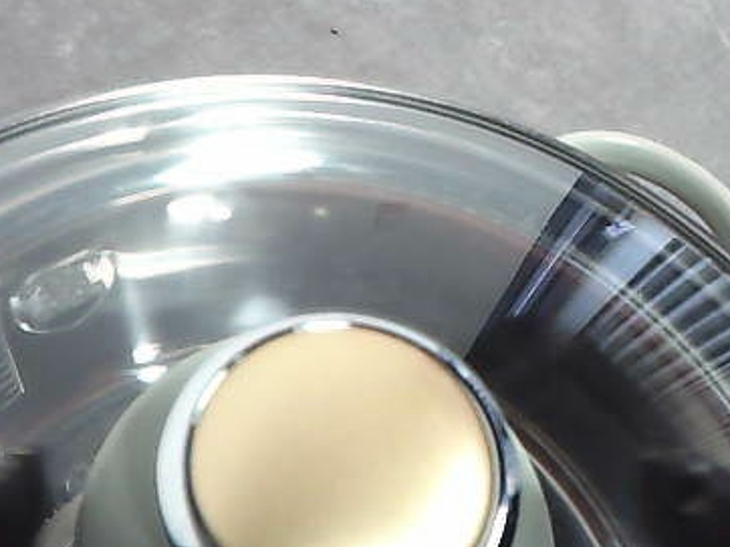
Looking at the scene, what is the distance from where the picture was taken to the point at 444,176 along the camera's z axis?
0.739 feet

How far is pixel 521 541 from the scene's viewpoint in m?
0.126

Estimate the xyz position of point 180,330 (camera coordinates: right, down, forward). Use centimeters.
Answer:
(-4.4, 1.4, 21.9)

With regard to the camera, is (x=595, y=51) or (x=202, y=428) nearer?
(x=202, y=428)

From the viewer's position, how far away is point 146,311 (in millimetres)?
214

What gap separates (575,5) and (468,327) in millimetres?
293

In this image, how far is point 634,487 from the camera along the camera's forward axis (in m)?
0.228

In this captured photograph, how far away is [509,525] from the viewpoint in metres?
0.115

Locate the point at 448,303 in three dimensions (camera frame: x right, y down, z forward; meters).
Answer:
(0.021, 0.008, 0.231)

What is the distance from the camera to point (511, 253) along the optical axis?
227 millimetres

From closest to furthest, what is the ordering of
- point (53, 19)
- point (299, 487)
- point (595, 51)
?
point (299, 487) < point (53, 19) < point (595, 51)

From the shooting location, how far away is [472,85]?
43.0 cm

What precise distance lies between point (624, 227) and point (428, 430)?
0.118 m

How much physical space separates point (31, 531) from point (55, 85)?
309mm

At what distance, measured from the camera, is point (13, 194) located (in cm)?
19.3

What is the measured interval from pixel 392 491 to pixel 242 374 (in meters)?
0.025

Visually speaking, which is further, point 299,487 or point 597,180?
point 597,180

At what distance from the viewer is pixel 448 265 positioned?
0.228 m

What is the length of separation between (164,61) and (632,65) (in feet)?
0.733

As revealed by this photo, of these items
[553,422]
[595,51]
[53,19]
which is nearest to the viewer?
[553,422]

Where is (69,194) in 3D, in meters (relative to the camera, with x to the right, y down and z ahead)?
(-0.064, -0.017, 0.199)

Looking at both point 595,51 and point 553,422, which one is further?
point 595,51

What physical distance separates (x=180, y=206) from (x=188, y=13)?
24.8 cm
